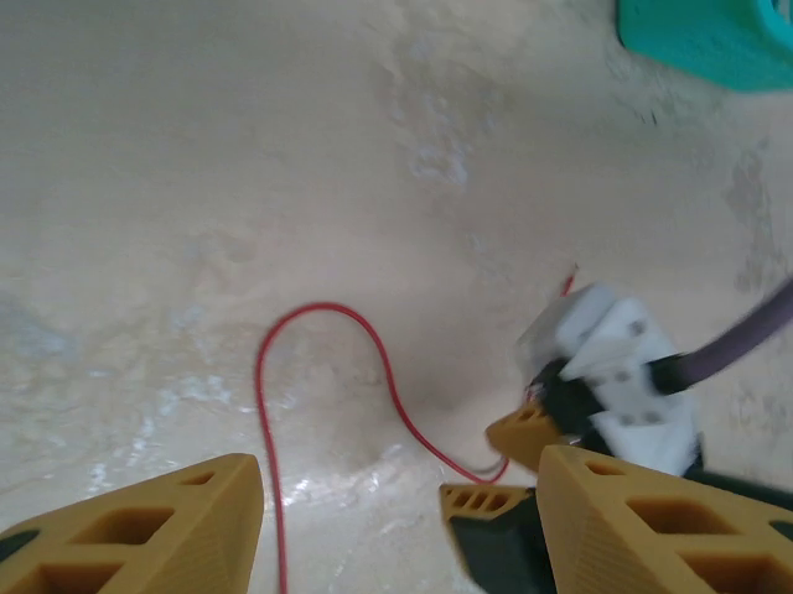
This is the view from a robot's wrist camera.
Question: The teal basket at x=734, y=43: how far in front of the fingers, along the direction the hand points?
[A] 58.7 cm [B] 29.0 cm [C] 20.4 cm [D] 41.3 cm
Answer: B

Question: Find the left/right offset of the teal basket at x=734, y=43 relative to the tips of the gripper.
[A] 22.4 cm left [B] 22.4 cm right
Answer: B

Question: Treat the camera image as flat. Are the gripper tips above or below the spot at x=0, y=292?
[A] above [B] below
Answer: B

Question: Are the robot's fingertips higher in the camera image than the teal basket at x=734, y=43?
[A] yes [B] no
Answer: B

